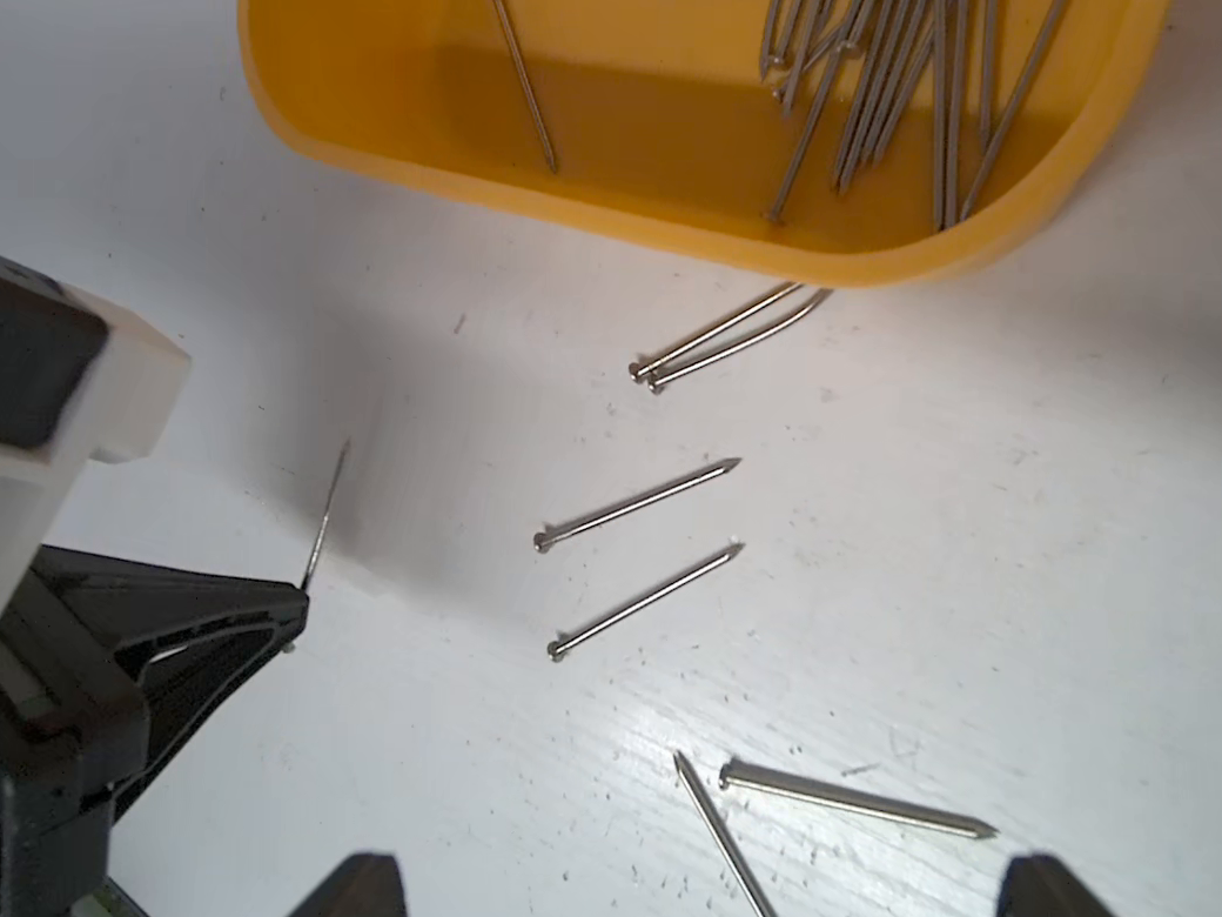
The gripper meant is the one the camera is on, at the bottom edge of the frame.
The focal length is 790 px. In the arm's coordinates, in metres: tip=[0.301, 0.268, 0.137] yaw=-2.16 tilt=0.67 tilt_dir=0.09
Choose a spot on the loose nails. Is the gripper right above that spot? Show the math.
Loose nails: at (638, 501)
Going straight down, the gripper lands at: (915, 671)
Offset right in the image ≈ -0.084 m
Offset up in the image ≈ 0.040 m
Image right, in the arm's axes = (cos(yaw), sin(yaw)) = (cos(-2.16), sin(-2.16)) = (-0.556, -0.831)
Image up, in the arm's axes = (-sin(yaw), cos(yaw)) = (0.831, -0.556)
Move = offset right × image right + offset up × image up = -0.084 × (-0.556, -0.831) + 0.040 × (0.831, -0.556) = (0.080, 0.048) m
Target = tip + move = (0.301, 0.268) + (0.080, 0.048) = (0.381, 0.316) m
Length of the move = √(0.080² + 0.048²) = 0.093 m
Lined up (within 0.02 m)? 0.093 ≥ 0.02, so no
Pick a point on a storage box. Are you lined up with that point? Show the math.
Storage box: at (350, 113)
Going straight down, the gripper lands at: (915, 671)
Offset right in the image ≈ -0.164 m
Offset up in the image ≈ 0.152 m
Image right, in the arm's axes = (cos(yaw), sin(yaw)) = (cos(-2.16), sin(-2.16)) = (-0.556, -0.831)
Image up, in the arm's axes = (-sin(yaw), cos(yaw)) = (0.831, -0.556)
Move = offset right × image right + offset up × image up = -0.164 × (-0.556, -0.831) + 0.152 × (0.831, -0.556) = (0.217, 0.052) m
Target = tip + move = (0.301, 0.268) + (0.217, 0.052) = (0.518, 0.320) m
Length of the move = √(0.217² + 0.052²) = 0.223 m
Lined up (within 0.02 m)? 0.223 ≥ 0.02, so no
